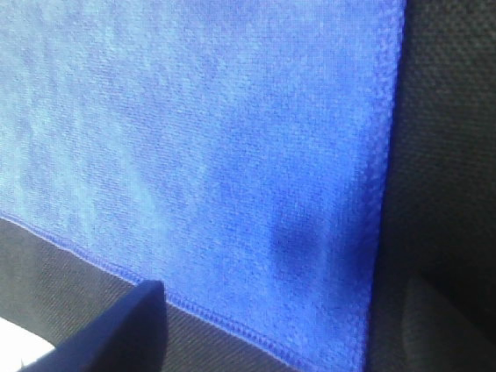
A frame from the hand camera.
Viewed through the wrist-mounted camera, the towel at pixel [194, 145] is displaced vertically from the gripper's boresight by 0.03 m up.
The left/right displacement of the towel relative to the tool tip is 0.03 m left.
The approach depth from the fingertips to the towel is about 0.05 m.
